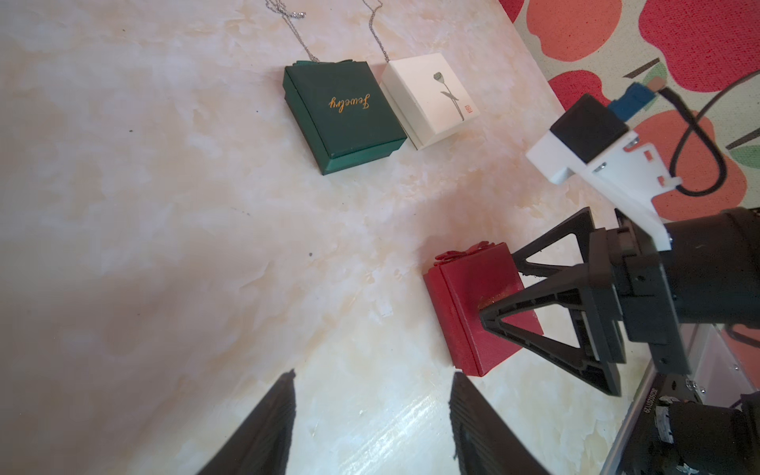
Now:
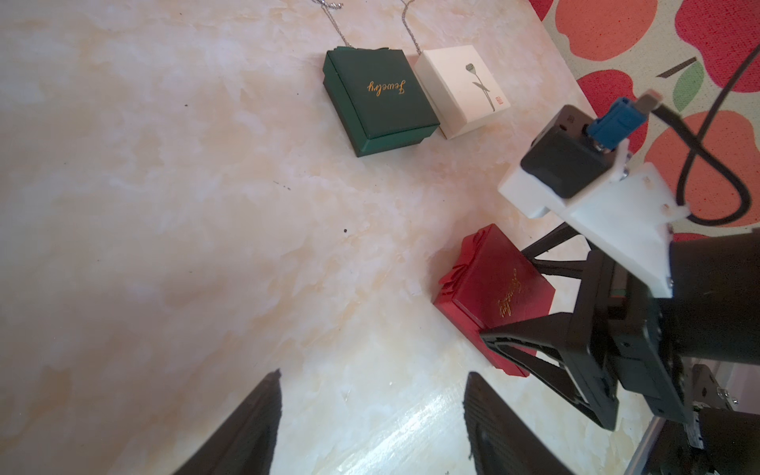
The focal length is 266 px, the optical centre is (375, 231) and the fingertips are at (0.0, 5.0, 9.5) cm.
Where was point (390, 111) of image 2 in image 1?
[354, 128]
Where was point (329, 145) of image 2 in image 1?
[292, 164]
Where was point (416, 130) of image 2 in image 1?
[382, 145]
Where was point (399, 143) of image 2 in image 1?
[366, 158]
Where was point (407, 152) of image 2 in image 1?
[376, 166]
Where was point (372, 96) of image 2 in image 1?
[334, 113]
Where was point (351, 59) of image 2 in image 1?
[311, 75]
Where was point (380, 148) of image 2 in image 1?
[345, 165]
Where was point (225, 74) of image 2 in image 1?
[175, 94]
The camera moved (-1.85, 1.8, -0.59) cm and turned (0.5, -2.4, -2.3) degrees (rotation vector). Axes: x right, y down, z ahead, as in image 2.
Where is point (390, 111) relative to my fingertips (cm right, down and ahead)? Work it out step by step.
Match in image 1: (354, 128)
Lens distortion: small
With the camera's turn undone = (354, 128) rotated by (-0.5, 2.4, 2.3) degrees = (369, 130)
Disparity in x = 369 - 390 = -21 px
Pixels from centre = 369 - 375 = -6 px
Depth = (focal length * move right - pixels from centre * move ahead) / disparity = (266 * (-1.85) - (-6) * (-0.59)) / (-21) = (-492.1 - 3.54) / (-21) = -495.64 / (-21) = 23.6 cm
Right of the camera: about 1.4 cm
Down from the camera: about -9.9 cm
Offset = (right, down, depth) - fingertips = (1.4, -9.9, 23.6) - (0.0, 5.0, 9.5) = (1.4, -14.9, 14.1) cm
Would closing now pinch that exact spot? no
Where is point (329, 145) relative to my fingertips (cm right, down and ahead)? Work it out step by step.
Match in image 1: (292, 164)
Lens distortion: small
With the camera's turn undone = (292, 164) rotated by (-0.5, 2.4, 2.3) degrees = (307, 164)
Disparity in x = 307 - 329 = -22 px
Pixels from centre = 307 - 375 = -68 px
Depth = (focal length * move right - pixels from centre * move ahead) / disparity = (266 * (-1.85) - (-68) * (-0.59)) / (-22) = (-492.1 - 40.12) / (-22) = -532.22 / (-22) = 24.2 cm
Right of the camera: about -4.1 cm
Down from the camera: about -7.3 cm
Offset = (right, down, depth) - fingertips = (-4.1, -7.3, 24.2) - (0.0, 5.0, 9.5) = (-4.1, -12.3, 14.7) cm
Would closing now pinch that exact spot? no
